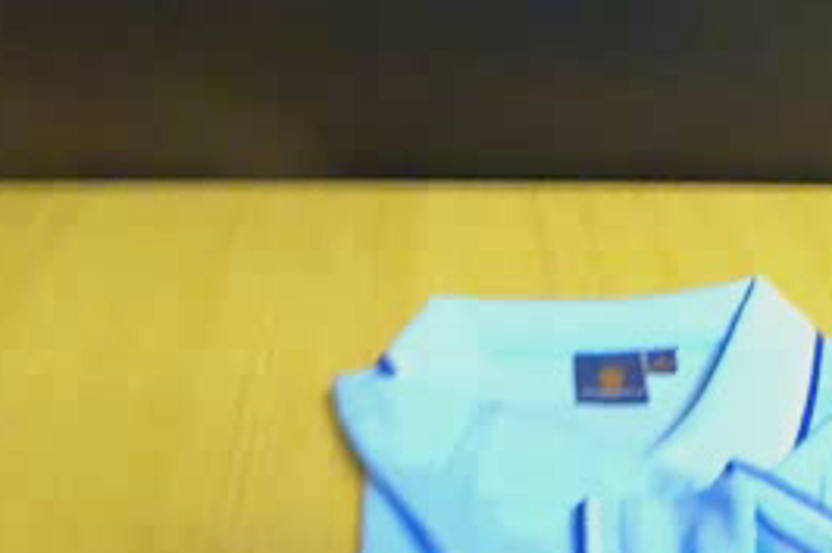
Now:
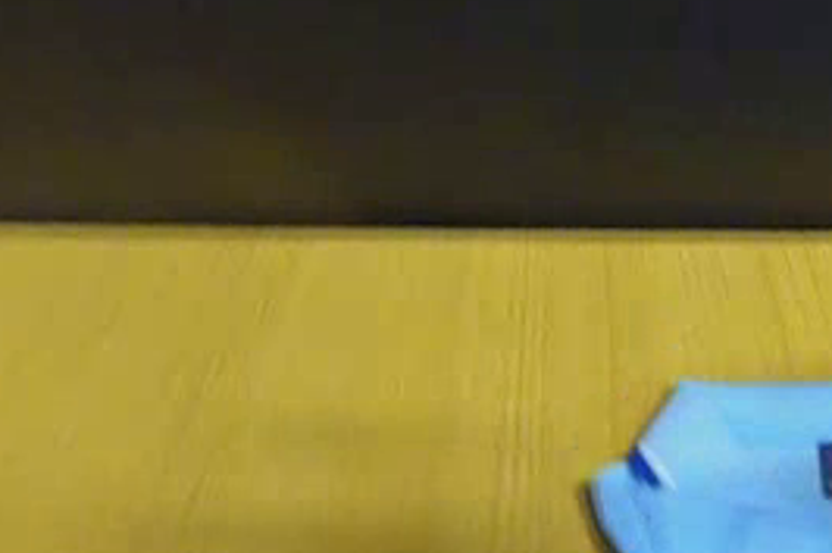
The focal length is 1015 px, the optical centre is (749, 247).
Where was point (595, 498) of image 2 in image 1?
[336, 399]
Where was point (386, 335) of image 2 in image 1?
[154, 267]
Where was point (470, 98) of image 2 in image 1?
[237, 24]
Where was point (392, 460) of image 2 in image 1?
[142, 369]
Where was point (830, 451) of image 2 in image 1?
[585, 361]
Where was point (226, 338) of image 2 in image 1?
[7, 272]
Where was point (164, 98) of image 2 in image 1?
out of view
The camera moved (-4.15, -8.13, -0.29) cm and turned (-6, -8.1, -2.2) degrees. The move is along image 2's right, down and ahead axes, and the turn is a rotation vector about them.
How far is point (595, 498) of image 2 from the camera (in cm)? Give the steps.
Match in image 1: (336, 399)
Lens distortion: too large to triangulate
Depth by eye ≈ 34.4 cm
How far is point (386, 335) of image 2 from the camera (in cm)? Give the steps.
Match in image 1: (154, 267)
Lens distortion: too large to triangulate
Depth by eye ≈ 40.3 cm
